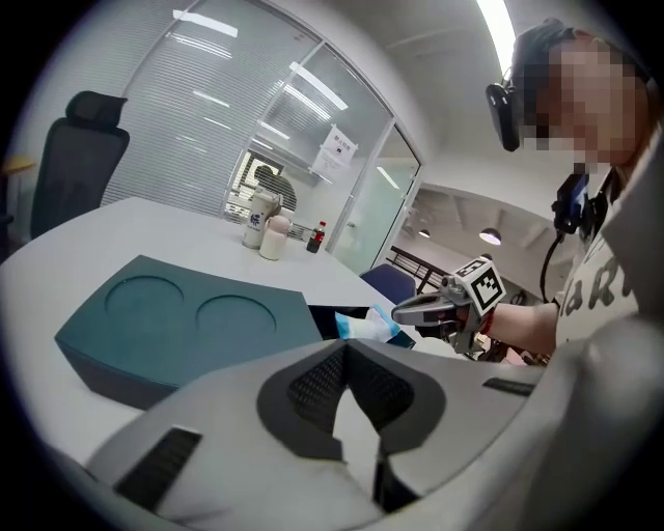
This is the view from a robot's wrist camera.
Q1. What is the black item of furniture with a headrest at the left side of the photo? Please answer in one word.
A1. Chair

Q2. How far away from the viewer does pixel (458, 328) sit?
A2. around 8.2 inches

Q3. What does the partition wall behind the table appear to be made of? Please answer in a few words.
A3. Glass panels in metal frames

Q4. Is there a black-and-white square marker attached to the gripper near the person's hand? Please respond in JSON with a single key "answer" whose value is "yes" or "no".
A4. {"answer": "yes"}

